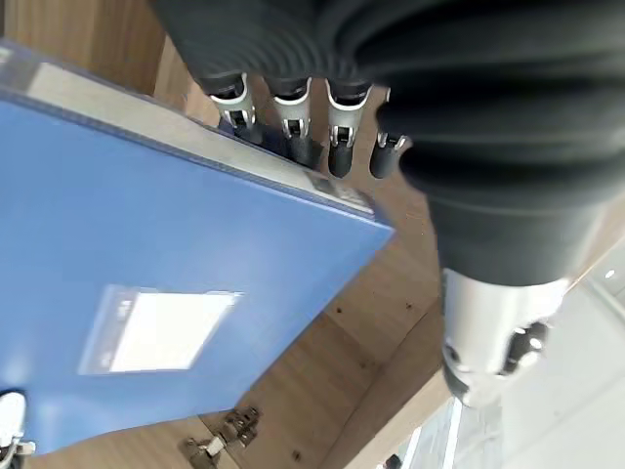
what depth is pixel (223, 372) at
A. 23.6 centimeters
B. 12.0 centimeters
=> A
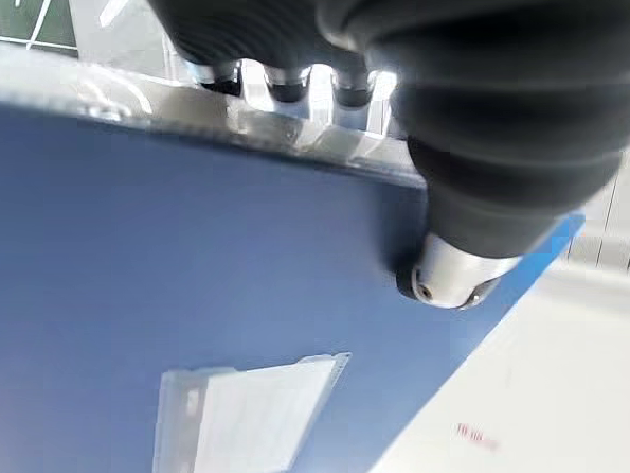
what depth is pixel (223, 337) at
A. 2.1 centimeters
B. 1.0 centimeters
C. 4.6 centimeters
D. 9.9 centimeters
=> D
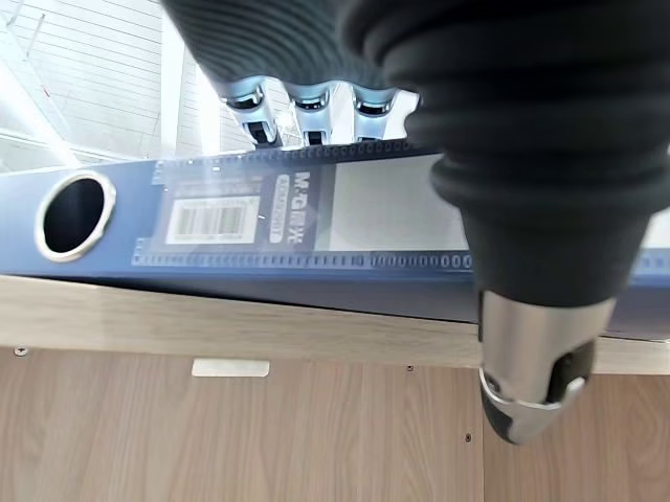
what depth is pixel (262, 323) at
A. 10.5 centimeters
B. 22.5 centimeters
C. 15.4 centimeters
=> A
